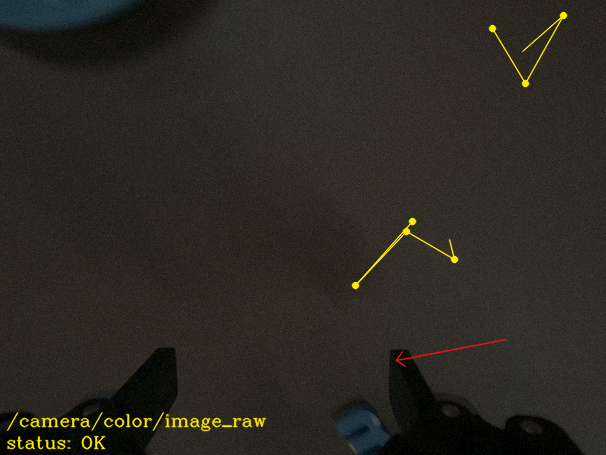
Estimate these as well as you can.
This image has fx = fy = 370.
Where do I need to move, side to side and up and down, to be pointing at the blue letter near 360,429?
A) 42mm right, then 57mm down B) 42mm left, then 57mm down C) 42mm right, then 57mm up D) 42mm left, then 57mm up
A) 42mm right, then 57mm down
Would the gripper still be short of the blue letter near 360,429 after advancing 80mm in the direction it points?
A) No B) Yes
A) No
